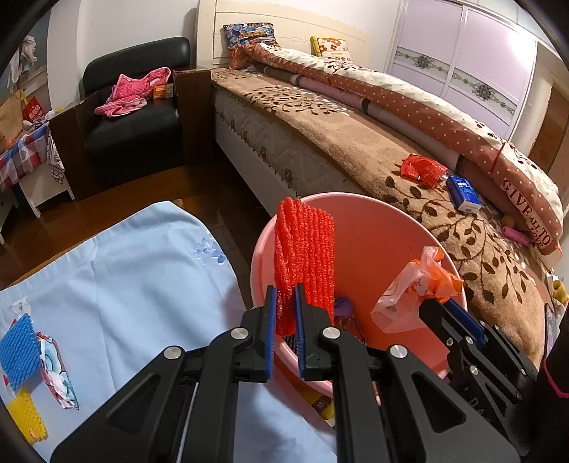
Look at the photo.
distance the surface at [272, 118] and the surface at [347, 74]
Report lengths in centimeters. Around 31.5 centimeters, point to point.
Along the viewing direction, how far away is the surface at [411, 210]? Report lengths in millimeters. Maybe 311 millimeters.
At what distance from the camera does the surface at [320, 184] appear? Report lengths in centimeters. It's 49.5 centimeters away.
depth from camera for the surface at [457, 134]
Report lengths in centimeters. Looks like 33.6 centimeters.
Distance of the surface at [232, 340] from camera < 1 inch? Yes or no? No
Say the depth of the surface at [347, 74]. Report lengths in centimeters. That's 56.6 centimeters.
